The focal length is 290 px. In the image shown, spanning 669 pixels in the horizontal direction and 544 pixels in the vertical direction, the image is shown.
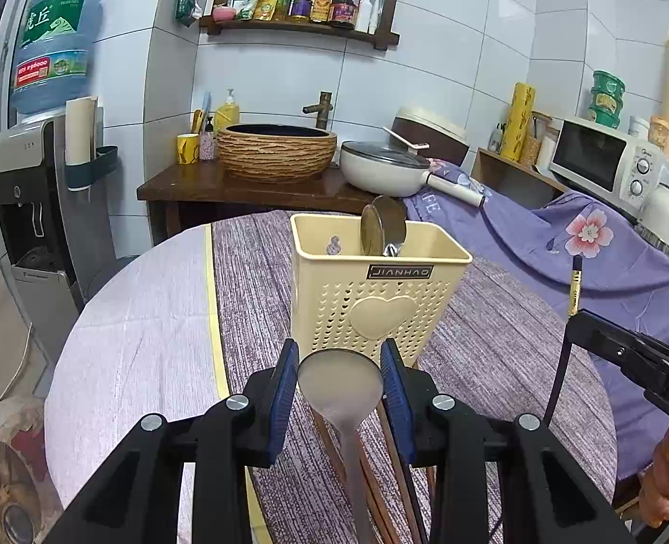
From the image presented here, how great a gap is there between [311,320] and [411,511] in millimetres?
181

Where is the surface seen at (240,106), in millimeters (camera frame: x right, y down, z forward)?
(-372, -649, 989)

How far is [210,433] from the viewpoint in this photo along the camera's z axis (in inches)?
2.50

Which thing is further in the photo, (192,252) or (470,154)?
(470,154)

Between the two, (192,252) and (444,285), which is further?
(192,252)

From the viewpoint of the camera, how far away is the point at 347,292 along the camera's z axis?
0.212m

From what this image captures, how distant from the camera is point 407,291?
22.4 cm

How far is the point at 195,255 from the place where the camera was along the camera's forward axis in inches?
16.79

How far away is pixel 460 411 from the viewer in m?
0.072

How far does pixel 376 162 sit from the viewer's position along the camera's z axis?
2.474 feet

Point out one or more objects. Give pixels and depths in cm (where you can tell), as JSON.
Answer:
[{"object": "grey metal spoon", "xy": [341, 383], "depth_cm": 12.5}, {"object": "white pan", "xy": [382, 165], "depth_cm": 75.5}, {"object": "cream perforated utensil holder", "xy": [377, 292], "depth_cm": 21.6}, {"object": "water dispenser", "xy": [28, 191]}, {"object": "microwave", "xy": [601, 157]}, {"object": "woven basin", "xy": [276, 150], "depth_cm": 71.8}]

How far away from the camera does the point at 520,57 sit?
0.913 metres

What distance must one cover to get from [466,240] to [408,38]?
0.864 metres

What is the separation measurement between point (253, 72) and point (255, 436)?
1213 millimetres

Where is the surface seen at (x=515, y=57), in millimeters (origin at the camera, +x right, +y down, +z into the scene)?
(854, -1017, 916)

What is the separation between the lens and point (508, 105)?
1.061 meters

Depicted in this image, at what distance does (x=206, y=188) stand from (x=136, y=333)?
1.763ft

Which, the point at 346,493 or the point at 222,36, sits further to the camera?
the point at 222,36
